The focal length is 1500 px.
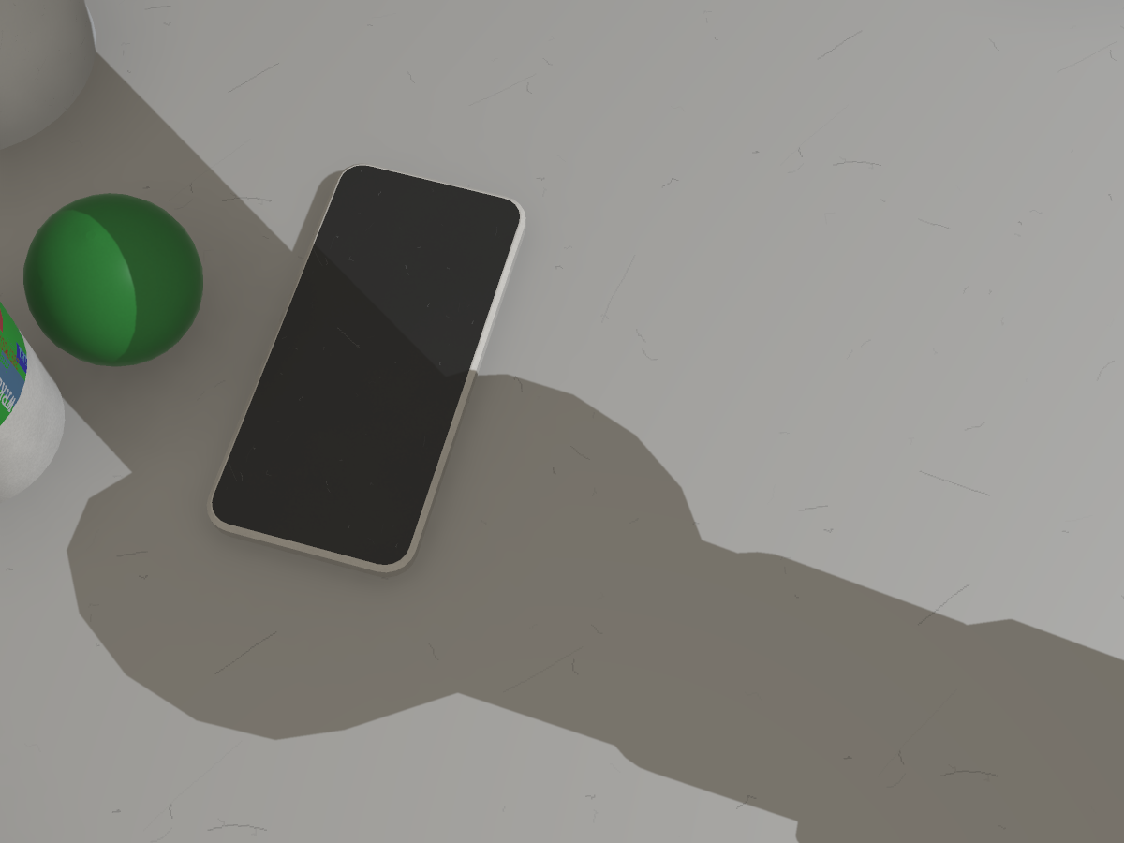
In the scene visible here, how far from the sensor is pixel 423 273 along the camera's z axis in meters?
0.52

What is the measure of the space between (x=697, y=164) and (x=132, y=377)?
0.703ft

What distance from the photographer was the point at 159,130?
21.73 inches

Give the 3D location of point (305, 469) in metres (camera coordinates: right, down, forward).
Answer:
(-0.083, 0.016, 0.488)

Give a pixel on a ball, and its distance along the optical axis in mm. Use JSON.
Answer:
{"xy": [113, 280], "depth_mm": 466}

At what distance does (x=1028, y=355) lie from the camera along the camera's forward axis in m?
0.52

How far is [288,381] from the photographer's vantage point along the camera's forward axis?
1.643 ft

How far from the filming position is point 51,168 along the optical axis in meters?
0.55

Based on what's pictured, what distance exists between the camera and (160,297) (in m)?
0.47

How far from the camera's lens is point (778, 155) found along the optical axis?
54.9cm

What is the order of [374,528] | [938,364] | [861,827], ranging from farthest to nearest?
[938,364]
[374,528]
[861,827]

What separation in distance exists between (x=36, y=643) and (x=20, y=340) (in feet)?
0.31

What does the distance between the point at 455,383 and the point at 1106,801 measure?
242 millimetres

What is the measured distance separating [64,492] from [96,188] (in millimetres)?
118

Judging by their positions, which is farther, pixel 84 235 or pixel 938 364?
pixel 938 364

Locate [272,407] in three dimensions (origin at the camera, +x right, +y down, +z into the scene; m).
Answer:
(-0.096, -0.004, 0.497)

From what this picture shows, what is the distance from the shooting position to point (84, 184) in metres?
0.54

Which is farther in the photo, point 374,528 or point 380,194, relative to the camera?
point 380,194
